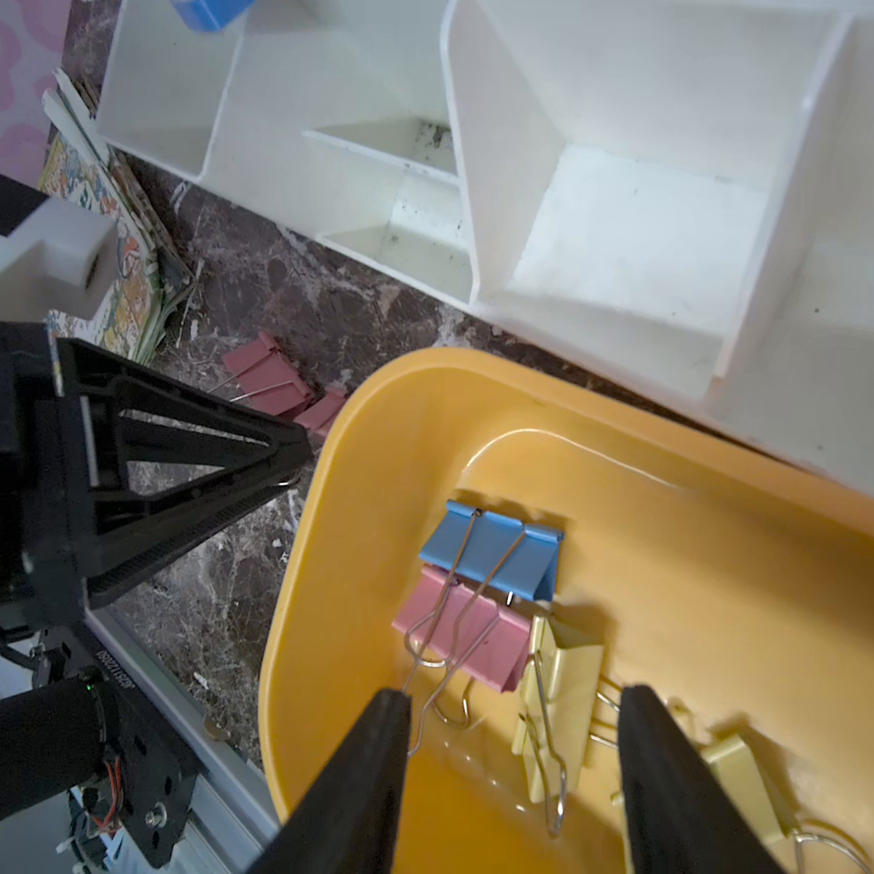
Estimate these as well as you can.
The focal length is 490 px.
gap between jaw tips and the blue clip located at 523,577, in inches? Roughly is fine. 3 in.
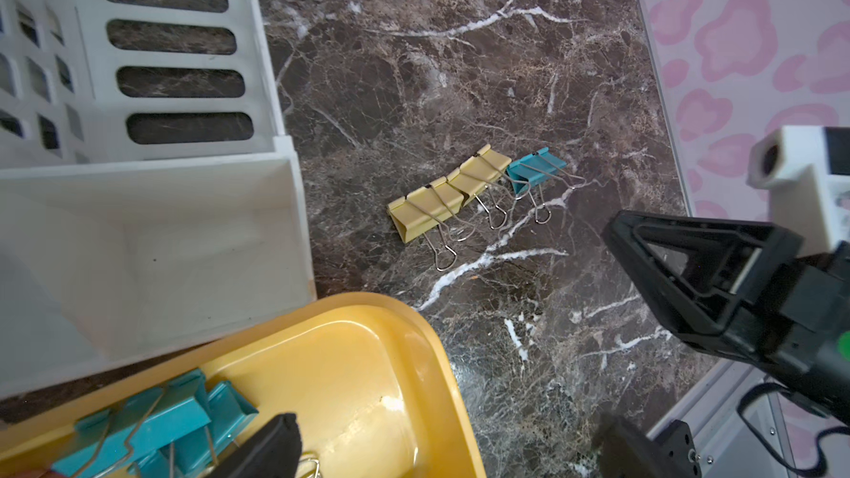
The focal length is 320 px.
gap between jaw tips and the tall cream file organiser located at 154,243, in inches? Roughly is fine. 7 in.
